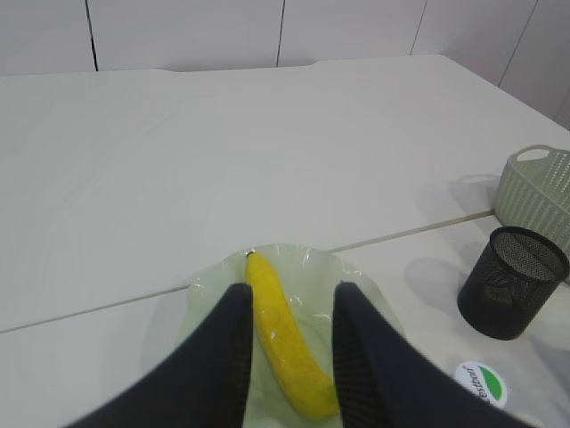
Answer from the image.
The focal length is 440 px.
To reach the banana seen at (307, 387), the hand has to go right.
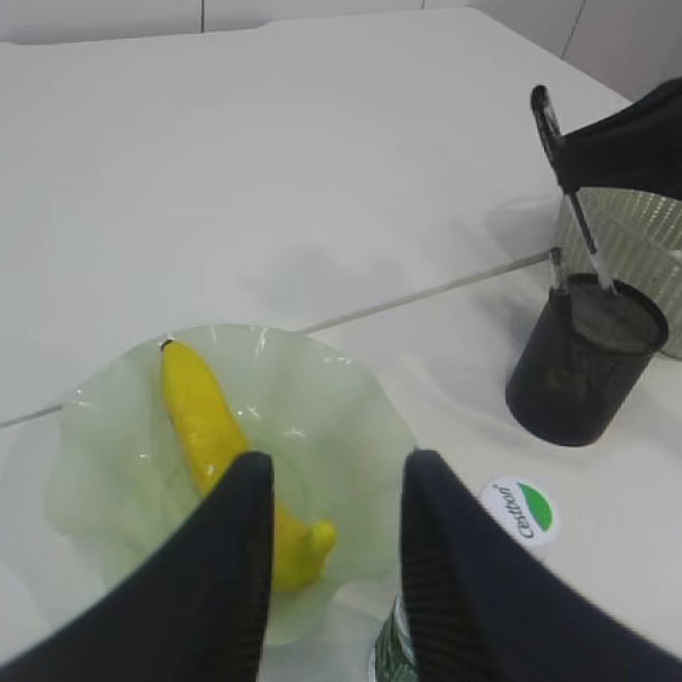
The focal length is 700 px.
To reach the pen holder seen at (567, 372), the hand has to go right.
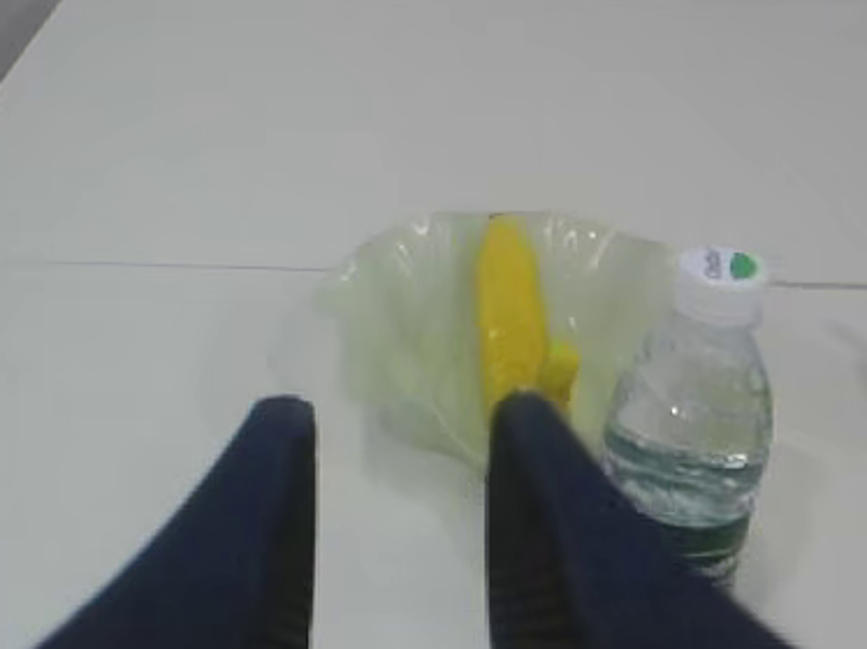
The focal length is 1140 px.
To reach the bottle cap, the hand has to go right.
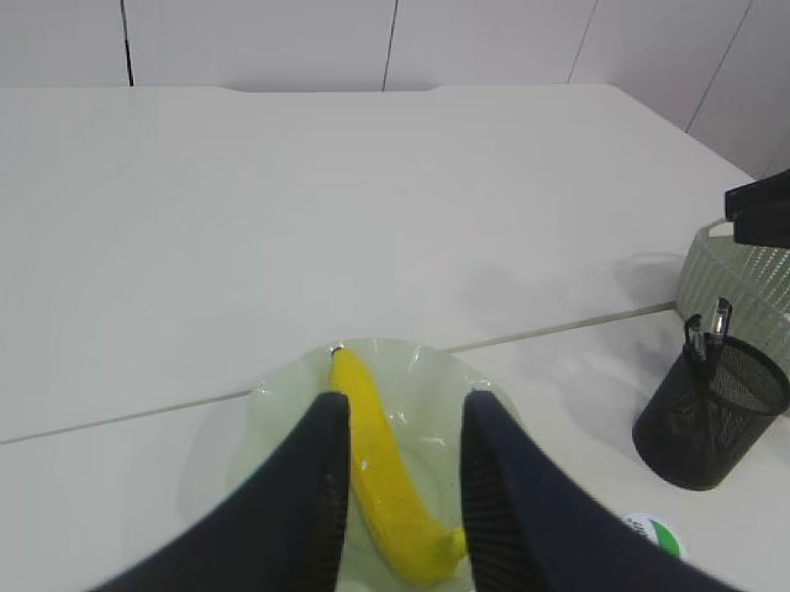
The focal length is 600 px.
To reach the pen holder seen at (700, 422), the hand has to go right.
